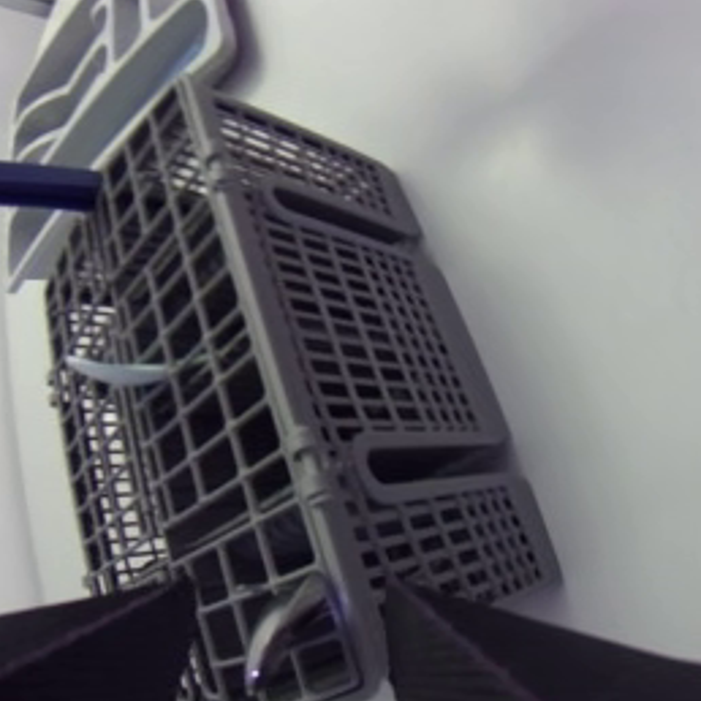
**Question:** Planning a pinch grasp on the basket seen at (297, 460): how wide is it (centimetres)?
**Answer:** 17.5 cm

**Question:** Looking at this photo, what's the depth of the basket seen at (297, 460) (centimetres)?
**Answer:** 15.1 cm

